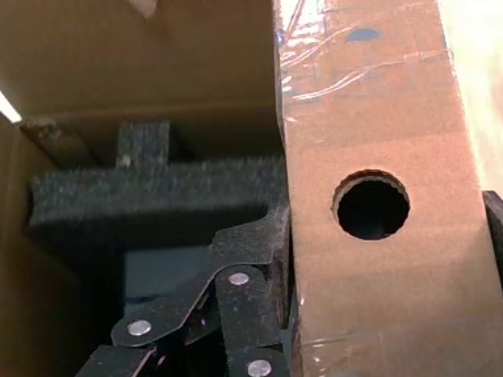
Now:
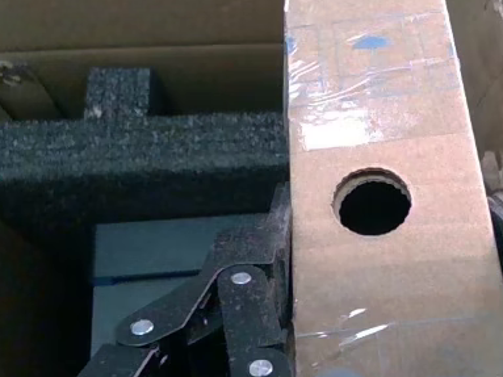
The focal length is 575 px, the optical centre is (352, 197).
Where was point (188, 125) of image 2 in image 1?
[202, 170]
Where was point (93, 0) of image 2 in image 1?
[124, 72]
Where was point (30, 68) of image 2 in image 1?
[71, 125]
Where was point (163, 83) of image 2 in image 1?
[181, 135]
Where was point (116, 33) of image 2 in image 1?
[141, 95]
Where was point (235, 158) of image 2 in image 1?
[241, 197]
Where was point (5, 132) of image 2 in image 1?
[53, 179]
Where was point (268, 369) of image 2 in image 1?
on the gripper
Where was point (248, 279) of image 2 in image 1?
on the gripper
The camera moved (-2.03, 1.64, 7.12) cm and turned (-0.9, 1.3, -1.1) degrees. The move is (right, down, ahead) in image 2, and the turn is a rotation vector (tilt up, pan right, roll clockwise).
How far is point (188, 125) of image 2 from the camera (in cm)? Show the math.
Same point in image 1: (202, 170)
Lens distortion: small
With the camera's turn undone = (202, 170) rotated by (0.9, -1.3, 1.1) degrees = (188, 158)
Parallax in y = 158 − 125 = 33 px
Pixels from centre = 158 − 197 = -39 px
Depth = (focal length × move down − pixels from centre × move ahead) ÷ parallax = (575 × 1.64 − (-39) × 7.12) ÷ 33 = (943 − (-277.68)) ÷ 33 = 1220.68 ÷ 33 = 37.0 cm
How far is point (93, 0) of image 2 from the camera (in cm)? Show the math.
Same point in image 1: (124, 72)
Lens distortion: small
With the camera's turn undone = (124, 72) rotated by (0.9, -1.3, 1.1) degrees = (110, 57)
Parallax in y = 57 − 0 = 57 px
Pixels from centre = 57 − 197 = -140 px
Depth = (focal length × move down − pixels from centre × move ahead) ÷ parallax = (575 × 1.64 − (-140) × 7.12) ÷ 57 = (943 − (-996.8)) ÷ 57 = 1939.8 ÷ 57 = 34.0 cm
